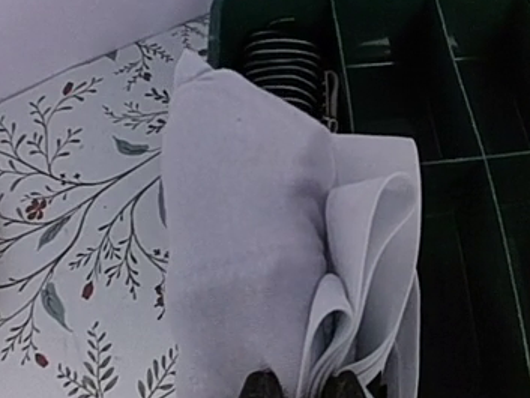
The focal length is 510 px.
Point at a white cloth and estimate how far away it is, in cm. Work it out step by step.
Pixel: (296, 217)
Endpoints: (168, 271), (413, 271)
Apparent span = 413 - 168 = 245 px
True span ≈ 5.6 cm
Distance = focal length * true span / apparent span = 510 * 5.6 / 245 = 11.7 cm
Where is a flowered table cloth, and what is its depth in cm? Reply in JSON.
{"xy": [51, 397], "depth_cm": 23.2}
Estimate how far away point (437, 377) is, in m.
0.231
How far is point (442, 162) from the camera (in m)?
0.224
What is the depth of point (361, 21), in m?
0.304
